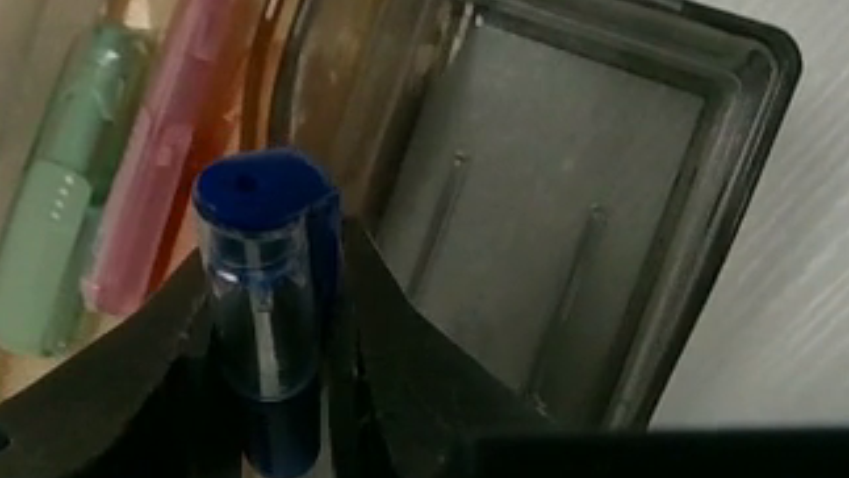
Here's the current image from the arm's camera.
Find the depth of the blue pen seen at (269,206). (Unit: metres) Tell me briefly.
Depth: 0.103 m.
